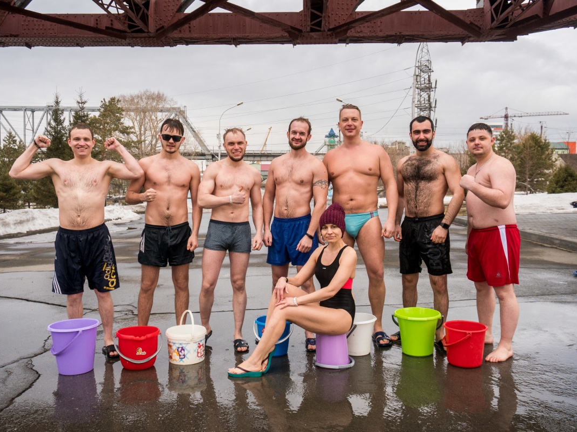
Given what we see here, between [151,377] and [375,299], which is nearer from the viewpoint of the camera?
[151,377]

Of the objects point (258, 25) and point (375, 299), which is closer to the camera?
point (375, 299)

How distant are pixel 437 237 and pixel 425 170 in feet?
2.34

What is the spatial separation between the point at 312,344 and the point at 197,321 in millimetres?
1617

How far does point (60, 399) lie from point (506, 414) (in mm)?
3232

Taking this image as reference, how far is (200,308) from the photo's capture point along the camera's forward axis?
5.04 meters

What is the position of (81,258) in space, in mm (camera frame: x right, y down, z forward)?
(-1979, 412, 4631)

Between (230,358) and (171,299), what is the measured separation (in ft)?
8.99

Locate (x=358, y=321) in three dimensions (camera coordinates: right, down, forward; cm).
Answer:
(69, 104, 485)

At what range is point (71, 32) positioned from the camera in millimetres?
7376

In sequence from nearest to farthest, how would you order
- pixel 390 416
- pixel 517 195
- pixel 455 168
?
1. pixel 390 416
2. pixel 455 168
3. pixel 517 195

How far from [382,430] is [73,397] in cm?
231

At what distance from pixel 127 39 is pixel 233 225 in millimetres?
4077

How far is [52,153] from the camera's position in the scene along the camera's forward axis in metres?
27.7

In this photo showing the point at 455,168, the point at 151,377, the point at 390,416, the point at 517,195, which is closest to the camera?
the point at 390,416

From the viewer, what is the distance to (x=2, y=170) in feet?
108

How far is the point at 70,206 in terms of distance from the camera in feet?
15.1

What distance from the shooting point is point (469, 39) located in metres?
7.74

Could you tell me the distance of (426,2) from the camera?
5.97 metres

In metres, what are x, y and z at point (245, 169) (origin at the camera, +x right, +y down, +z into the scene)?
(-0.46, -0.50, 5.20)

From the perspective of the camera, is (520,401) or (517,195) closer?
(520,401)

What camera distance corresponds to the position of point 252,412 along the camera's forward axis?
135 inches

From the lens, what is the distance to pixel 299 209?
5051 mm
